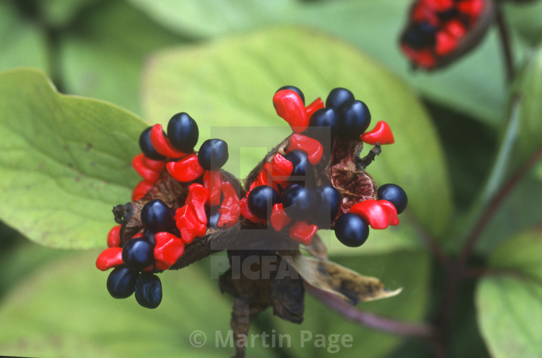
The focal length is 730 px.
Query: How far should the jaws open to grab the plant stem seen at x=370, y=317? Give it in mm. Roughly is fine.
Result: about 3 millimeters
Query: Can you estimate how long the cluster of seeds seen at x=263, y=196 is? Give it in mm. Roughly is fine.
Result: about 59 millimeters
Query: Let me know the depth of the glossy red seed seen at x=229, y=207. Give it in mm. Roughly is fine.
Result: about 136 millimeters
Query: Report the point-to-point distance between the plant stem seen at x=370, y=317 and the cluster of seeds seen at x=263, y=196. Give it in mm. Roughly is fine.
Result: about 71 millimeters
